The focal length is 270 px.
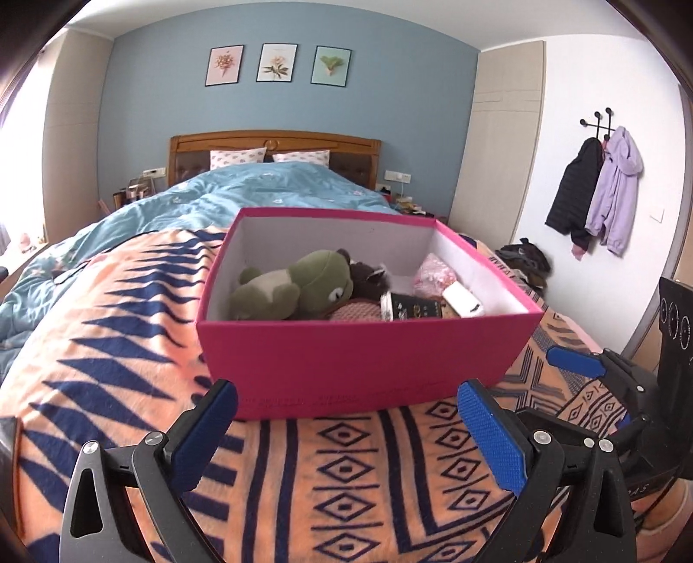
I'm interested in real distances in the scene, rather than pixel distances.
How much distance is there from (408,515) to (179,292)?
36.9cm

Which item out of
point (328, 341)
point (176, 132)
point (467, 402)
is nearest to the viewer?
point (467, 402)

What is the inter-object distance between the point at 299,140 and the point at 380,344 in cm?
213.5

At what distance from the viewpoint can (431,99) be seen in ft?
5.759

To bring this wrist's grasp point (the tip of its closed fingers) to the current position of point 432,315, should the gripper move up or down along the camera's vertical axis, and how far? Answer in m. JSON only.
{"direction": "up", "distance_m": 0.026}

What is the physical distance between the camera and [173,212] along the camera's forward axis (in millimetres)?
997

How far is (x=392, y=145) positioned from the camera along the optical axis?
1.975 meters

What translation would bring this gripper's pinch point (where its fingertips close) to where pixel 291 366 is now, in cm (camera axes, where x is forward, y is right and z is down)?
(3.8, -3.7, 0.5)

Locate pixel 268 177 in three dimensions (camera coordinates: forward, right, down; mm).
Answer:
(1437, -484, -780)

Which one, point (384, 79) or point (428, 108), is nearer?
point (384, 79)

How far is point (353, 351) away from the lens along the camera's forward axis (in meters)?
0.170

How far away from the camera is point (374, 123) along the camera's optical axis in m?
1.849

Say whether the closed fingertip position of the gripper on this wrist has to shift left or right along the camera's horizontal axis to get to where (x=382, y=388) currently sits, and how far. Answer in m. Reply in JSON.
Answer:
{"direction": "right", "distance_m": 0.028}

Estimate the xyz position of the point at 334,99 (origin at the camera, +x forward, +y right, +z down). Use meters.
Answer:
(1.688, -0.113, -1.673)

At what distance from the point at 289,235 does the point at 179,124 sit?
2275mm

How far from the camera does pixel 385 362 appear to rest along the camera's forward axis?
185 millimetres

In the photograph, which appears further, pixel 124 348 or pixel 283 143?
pixel 283 143

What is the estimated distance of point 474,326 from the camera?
186 mm

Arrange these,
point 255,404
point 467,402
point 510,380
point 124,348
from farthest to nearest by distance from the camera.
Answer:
point 510,380
point 124,348
point 255,404
point 467,402

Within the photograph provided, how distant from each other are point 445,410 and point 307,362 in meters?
0.154

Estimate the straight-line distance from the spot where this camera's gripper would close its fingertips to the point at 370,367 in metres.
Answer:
0.057

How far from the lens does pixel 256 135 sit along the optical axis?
67.07 inches

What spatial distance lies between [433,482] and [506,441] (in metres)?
0.147

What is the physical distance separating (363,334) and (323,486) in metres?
0.117

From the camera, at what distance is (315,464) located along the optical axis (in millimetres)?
177

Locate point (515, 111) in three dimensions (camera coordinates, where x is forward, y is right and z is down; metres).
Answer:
(1.348, 1.294, -1.504)

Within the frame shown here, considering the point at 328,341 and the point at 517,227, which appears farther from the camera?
the point at 517,227
